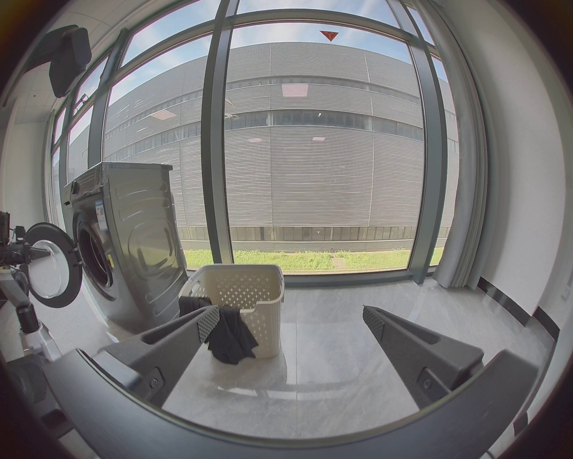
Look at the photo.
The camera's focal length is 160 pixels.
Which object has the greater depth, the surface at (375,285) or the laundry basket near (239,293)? surface at (375,285)
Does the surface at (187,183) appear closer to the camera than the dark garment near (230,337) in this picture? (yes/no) no
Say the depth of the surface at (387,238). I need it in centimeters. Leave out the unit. 103.3
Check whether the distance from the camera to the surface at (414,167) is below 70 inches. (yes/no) yes
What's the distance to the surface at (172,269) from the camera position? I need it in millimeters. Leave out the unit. 700
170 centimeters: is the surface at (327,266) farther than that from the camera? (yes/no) no
